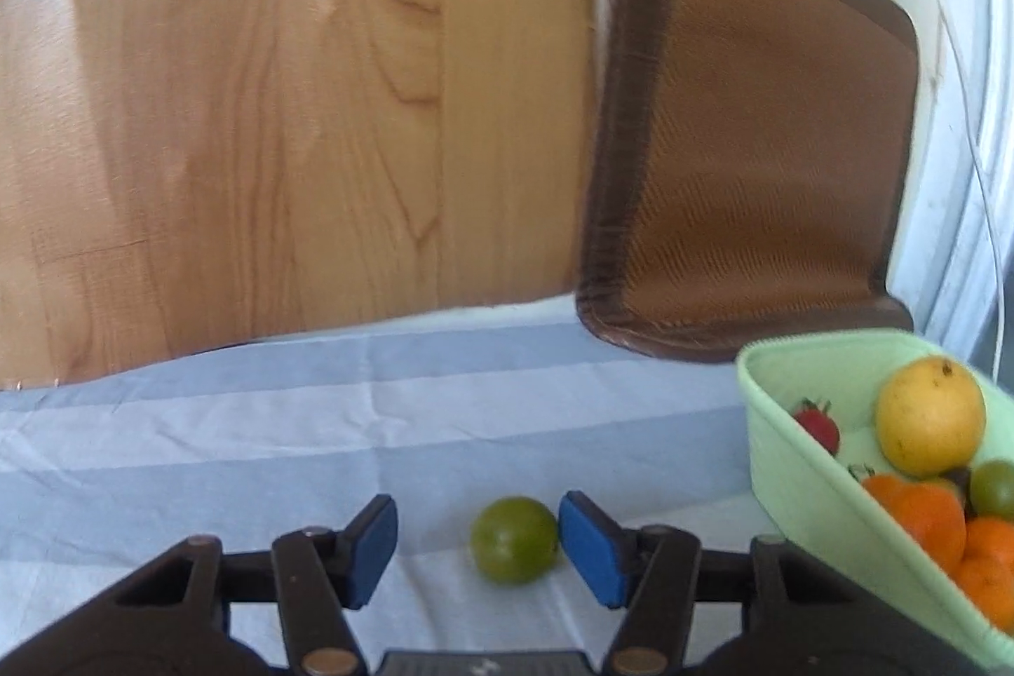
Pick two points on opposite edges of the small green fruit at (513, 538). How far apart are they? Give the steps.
Real span: about 2.8 cm
Endpoints: (508, 497), (519, 586)
Span in the image = sqrt((519 - 508)^2 + (586 - 497)^2) = 90 px
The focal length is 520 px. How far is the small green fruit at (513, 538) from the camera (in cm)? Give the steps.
Distance from the camera = focal length * real span / span in the image = 520 * 2.8 / 90 = 16.2 cm
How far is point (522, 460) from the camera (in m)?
0.214
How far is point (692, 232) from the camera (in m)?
0.338
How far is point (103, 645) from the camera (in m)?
0.051
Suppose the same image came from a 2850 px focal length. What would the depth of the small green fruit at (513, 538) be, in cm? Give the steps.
Distance from the camera = focal length * real span / span in the image = 2850 * 2.8 / 90 = 88.7 cm
